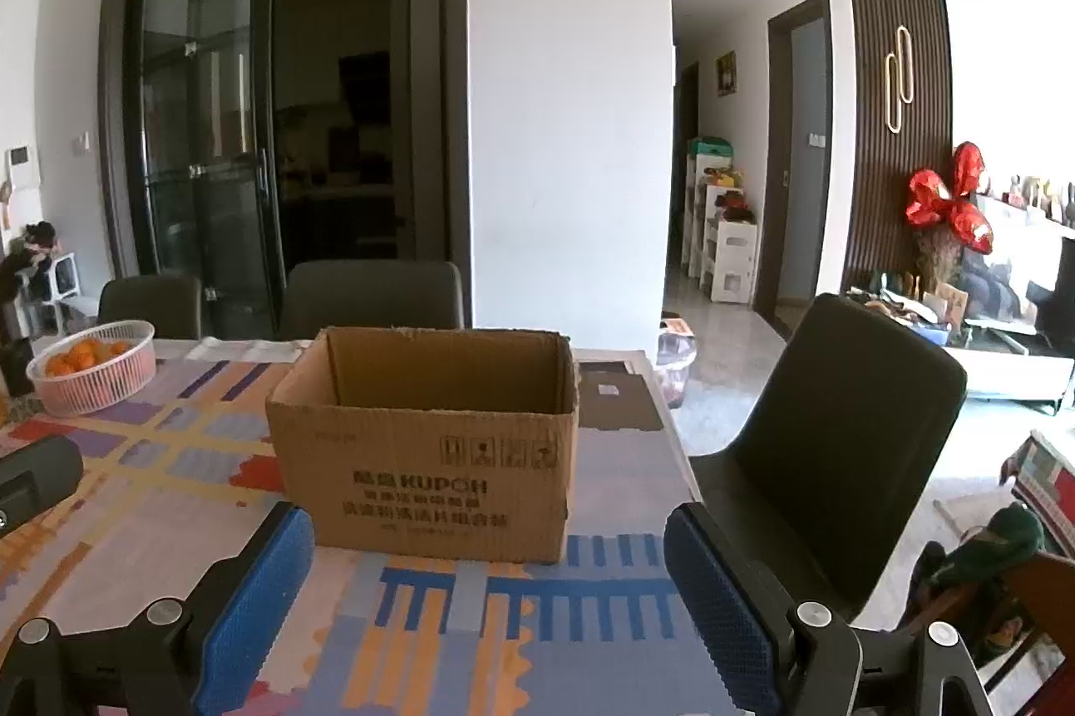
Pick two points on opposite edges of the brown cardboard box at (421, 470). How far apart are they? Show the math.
Real size ≈ 20.4 cm
Opposite edges: (420, 555), (423, 330)
Size in pixels = √((423 - 420)² + (555 - 330)²) = 225 px
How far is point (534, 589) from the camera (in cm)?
37.8
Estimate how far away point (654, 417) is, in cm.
62.2
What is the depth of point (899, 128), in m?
1.64
